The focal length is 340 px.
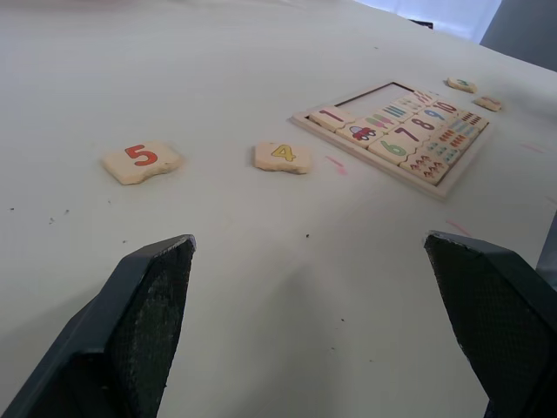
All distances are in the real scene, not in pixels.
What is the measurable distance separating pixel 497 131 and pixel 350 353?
321mm

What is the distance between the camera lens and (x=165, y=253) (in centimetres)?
7.9

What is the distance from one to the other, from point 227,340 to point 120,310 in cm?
6.9

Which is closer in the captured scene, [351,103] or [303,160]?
[303,160]

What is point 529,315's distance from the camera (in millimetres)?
61

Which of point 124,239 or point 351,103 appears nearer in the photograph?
point 124,239

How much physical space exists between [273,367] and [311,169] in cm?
13.2

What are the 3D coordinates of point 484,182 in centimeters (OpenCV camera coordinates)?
(15.5, -1.9, 25.6)

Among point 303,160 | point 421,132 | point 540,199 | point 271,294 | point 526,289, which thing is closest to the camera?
point 526,289

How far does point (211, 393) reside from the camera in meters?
0.11

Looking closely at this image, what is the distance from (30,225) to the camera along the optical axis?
0.468 ft

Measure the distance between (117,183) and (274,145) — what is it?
10.1 centimetres

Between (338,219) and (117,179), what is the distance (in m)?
0.12

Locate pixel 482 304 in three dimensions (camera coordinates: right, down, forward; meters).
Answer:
(0.045, 0.021, 0.075)

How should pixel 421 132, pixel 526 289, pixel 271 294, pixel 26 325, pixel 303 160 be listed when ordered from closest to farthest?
pixel 526 289 → pixel 26 325 → pixel 271 294 → pixel 303 160 → pixel 421 132

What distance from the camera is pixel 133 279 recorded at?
2.67 inches

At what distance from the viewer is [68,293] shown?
0.404 ft

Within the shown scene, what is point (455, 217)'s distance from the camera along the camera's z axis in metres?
0.21

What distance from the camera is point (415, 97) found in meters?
0.36

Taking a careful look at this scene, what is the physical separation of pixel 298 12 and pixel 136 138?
511 millimetres

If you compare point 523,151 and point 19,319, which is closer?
point 19,319

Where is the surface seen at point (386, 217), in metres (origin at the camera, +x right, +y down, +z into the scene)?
(0.063, 0.005, 0.199)

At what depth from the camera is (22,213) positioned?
0.479 ft
